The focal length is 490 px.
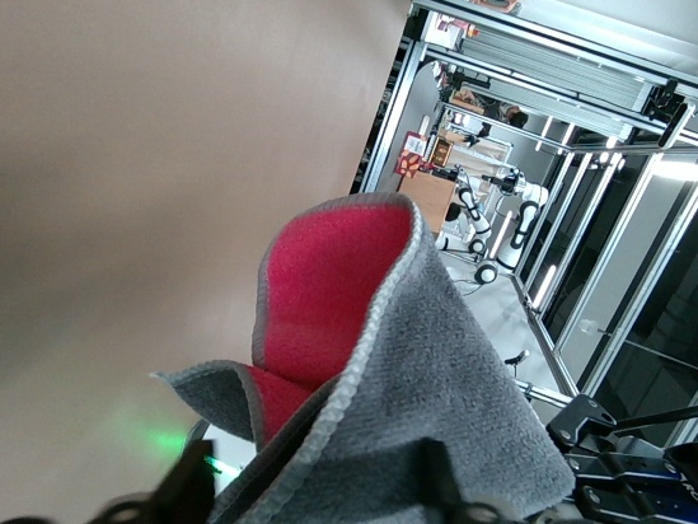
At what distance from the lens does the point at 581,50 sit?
4.565 ft

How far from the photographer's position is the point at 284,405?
186mm

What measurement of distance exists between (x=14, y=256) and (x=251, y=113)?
1.153 ft

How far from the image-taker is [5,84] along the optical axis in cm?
27.4

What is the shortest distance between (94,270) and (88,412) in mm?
162

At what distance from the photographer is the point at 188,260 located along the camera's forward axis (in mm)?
581

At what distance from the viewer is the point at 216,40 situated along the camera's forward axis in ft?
1.545

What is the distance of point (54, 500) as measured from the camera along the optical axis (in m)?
0.474

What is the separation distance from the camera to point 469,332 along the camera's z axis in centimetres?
17.2

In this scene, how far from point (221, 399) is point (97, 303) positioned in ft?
0.932

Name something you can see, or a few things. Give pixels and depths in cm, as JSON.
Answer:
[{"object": "towel", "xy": [424, 384], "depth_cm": 15.3}]

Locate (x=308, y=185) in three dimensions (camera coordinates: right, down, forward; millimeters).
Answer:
(-82, -156, 1008)

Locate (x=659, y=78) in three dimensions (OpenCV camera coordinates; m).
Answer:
(0.843, -0.499, 1.337)

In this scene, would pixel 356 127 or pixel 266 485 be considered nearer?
pixel 266 485

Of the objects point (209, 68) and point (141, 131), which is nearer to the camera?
point (141, 131)

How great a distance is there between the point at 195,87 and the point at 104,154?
12.7 cm

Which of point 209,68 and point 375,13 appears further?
point 375,13

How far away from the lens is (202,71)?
1.532 feet
